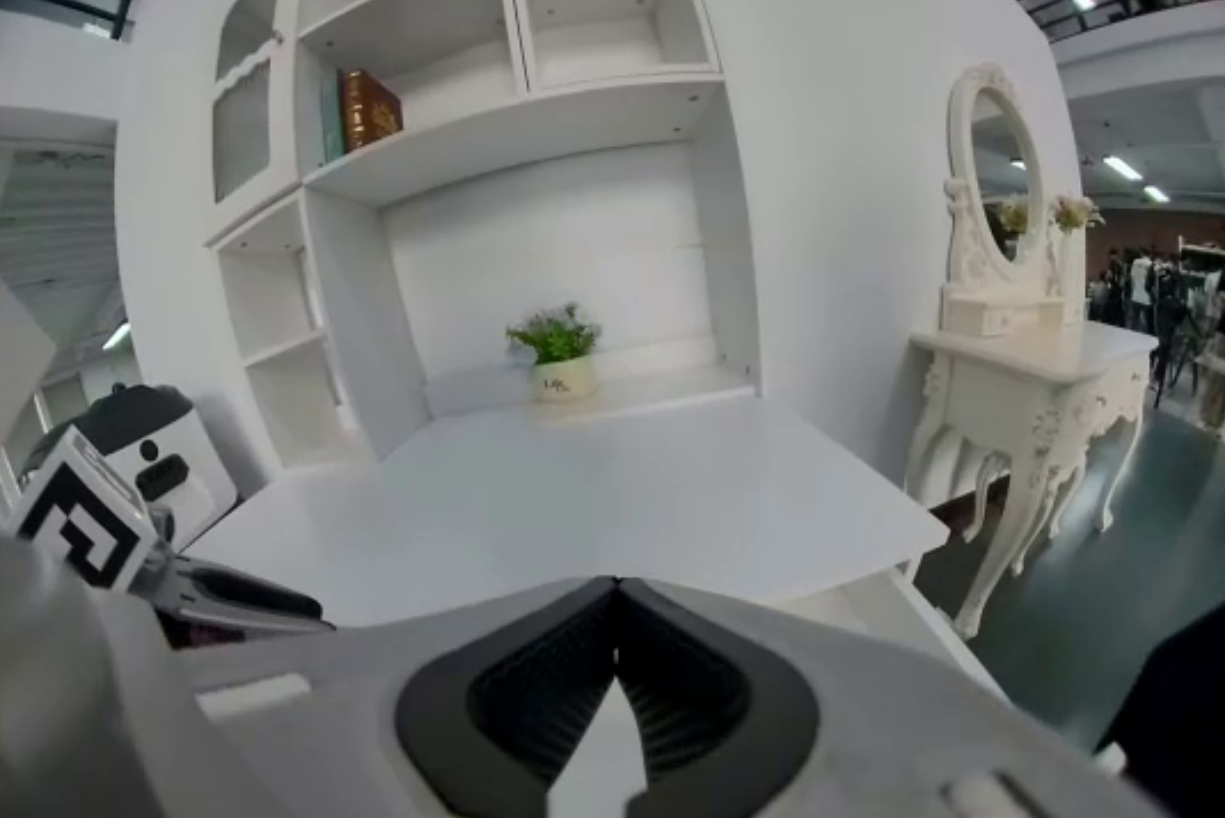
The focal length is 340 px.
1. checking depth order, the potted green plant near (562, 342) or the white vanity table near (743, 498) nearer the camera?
The white vanity table
